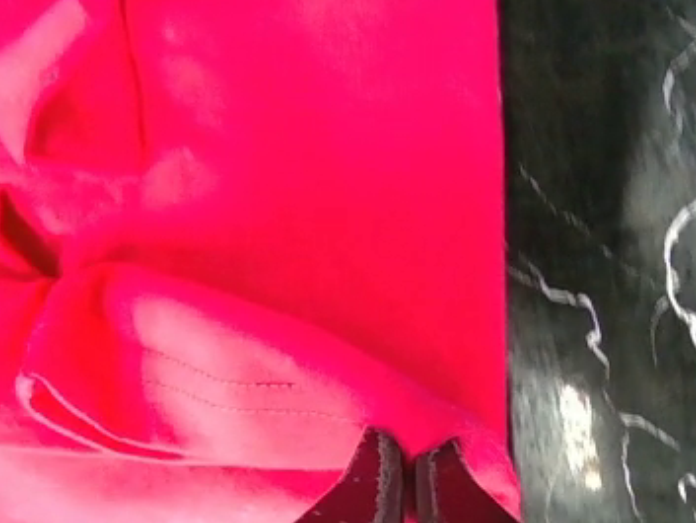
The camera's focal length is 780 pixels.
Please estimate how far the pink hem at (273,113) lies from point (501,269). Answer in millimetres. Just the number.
63
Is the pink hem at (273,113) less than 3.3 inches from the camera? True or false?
false
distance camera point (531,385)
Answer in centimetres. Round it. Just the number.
19
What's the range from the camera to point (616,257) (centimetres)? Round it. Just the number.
18
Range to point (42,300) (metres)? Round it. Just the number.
0.18
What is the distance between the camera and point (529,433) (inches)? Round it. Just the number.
8
